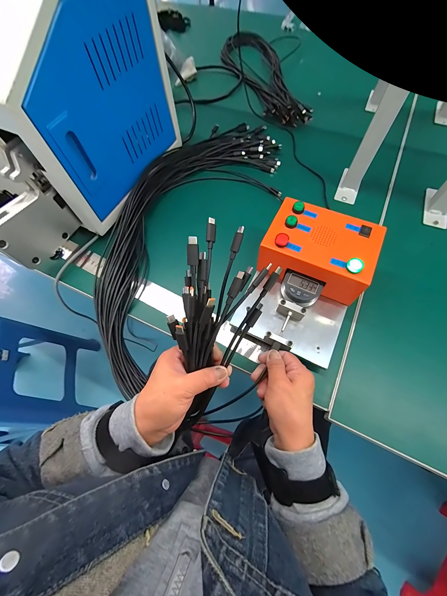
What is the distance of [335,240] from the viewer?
341mm

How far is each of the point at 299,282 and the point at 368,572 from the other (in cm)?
30.9

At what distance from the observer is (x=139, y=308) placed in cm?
41.7

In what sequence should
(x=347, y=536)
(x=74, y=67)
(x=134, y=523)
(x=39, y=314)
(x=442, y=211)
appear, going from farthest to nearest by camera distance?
(x=39, y=314)
(x=442, y=211)
(x=74, y=67)
(x=347, y=536)
(x=134, y=523)

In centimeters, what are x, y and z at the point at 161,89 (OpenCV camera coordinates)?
(-11.7, -39.3, 45.4)

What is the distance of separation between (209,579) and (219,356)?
16.2 centimetres

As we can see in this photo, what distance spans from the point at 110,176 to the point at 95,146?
0.167 feet

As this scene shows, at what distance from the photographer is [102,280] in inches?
16.59

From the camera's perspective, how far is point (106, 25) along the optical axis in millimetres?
327

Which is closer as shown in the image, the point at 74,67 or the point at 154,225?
the point at 74,67

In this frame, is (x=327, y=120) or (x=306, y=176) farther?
(x=327, y=120)

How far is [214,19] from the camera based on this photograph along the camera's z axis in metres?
0.985

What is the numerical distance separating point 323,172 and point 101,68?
17.42 inches

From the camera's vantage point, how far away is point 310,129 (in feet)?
1.978

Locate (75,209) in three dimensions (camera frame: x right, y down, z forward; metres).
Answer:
(-0.257, -0.153, 0.419)

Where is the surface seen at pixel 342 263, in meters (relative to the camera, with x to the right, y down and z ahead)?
(0.159, -0.046, 0.321)

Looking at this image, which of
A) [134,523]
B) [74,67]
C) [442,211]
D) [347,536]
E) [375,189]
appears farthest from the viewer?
[375,189]

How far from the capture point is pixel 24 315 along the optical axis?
155.6 centimetres

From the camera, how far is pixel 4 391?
0.684 metres

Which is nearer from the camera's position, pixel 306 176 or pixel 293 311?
pixel 293 311

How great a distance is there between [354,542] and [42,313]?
1.827 metres

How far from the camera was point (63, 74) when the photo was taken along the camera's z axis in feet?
0.996

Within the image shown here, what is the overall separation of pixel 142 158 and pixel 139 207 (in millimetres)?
100
